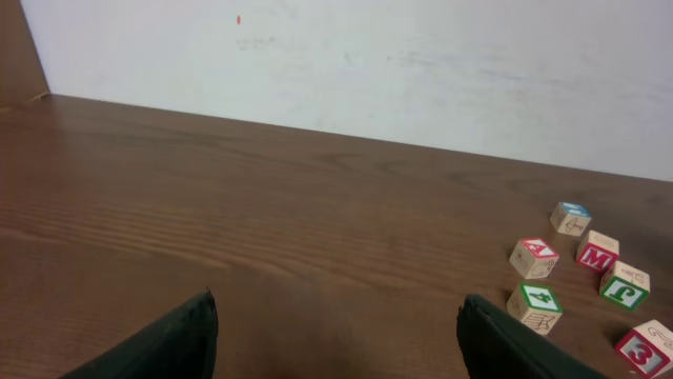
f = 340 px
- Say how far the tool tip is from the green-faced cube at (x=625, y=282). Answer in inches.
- ~14.5 inches
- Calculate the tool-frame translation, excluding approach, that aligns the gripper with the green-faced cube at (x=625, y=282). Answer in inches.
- right by 11.0 inches; down by 6.0 inches
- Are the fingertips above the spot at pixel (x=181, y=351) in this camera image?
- yes
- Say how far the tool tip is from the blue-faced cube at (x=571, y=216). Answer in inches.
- ~17.1 inches
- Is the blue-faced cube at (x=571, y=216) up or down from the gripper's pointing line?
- down
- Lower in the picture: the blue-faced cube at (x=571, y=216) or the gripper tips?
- the gripper tips
